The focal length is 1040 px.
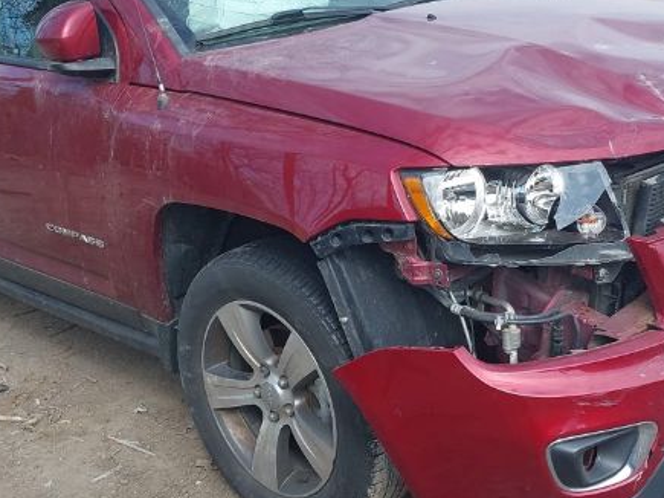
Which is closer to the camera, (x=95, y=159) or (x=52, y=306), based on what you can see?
(x=95, y=159)

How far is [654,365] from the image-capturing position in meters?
2.26

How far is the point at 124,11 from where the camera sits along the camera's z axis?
3149mm

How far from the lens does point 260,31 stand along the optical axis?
310 cm

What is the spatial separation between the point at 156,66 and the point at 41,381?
1.77 m

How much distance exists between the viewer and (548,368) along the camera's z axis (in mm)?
2255

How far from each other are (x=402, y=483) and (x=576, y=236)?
2.82 ft

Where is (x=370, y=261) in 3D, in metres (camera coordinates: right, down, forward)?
(0.09, 0.03, 2.47)

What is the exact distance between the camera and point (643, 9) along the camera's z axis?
3.23 metres

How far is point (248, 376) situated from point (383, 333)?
2.38ft

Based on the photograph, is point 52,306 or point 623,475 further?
point 52,306

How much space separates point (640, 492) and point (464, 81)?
3.35ft

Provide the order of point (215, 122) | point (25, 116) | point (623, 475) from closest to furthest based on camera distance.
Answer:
point (623, 475)
point (215, 122)
point (25, 116)

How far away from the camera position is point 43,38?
3.06 m

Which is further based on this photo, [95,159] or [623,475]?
[95,159]

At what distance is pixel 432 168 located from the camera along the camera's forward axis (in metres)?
2.31

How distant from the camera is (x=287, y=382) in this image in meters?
2.83

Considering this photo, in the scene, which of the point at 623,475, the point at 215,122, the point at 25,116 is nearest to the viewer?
the point at 623,475

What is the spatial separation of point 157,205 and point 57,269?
2.70 feet

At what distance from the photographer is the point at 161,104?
2.99 metres

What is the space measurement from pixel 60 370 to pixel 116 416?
1.97ft

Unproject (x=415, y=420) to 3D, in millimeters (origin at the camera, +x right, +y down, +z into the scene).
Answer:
(191, 389, 2389)

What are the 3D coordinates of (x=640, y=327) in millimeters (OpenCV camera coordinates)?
(684, 174, 2318)
